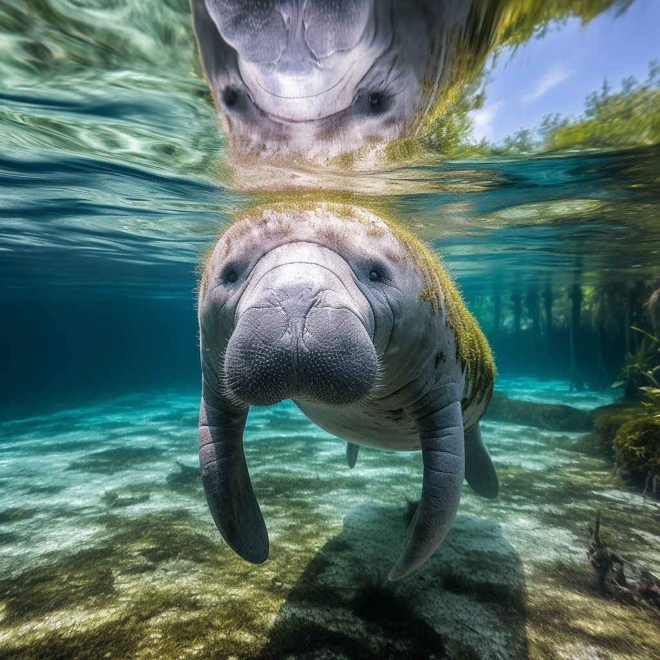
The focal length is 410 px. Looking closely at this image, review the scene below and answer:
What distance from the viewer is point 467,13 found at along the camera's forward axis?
288 cm

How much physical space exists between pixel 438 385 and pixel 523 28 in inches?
115

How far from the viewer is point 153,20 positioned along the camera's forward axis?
10.3 feet

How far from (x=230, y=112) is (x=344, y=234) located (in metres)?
2.85

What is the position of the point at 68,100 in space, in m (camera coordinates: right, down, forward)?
(-2.96, -2.60, 4.60)

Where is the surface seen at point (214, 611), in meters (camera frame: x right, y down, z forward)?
(-0.84, 2.04, 2.94)

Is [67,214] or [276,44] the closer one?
[276,44]

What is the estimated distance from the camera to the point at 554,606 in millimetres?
3139

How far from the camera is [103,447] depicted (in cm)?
1087

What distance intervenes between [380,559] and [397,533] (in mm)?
680

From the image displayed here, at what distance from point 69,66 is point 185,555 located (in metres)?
4.84

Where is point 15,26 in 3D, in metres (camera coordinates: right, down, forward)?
(-2.56, -2.46, 3.29)

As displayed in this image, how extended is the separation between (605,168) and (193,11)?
6.72 meters

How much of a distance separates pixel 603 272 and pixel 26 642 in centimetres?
2360

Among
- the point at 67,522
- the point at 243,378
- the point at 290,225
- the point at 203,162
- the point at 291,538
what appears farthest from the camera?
the point at 203,162

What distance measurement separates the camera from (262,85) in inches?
140

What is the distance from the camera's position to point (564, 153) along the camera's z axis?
6.00m

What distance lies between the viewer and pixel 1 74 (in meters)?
4.09

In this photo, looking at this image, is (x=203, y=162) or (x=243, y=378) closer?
(x=243, y=378)

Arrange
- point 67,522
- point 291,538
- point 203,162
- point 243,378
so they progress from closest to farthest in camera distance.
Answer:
point 243,378, point 291,538, point 67,522, point 203,162

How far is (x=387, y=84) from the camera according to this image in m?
3.64

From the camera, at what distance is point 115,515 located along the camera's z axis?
541 cm

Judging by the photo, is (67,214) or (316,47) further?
(67,214)
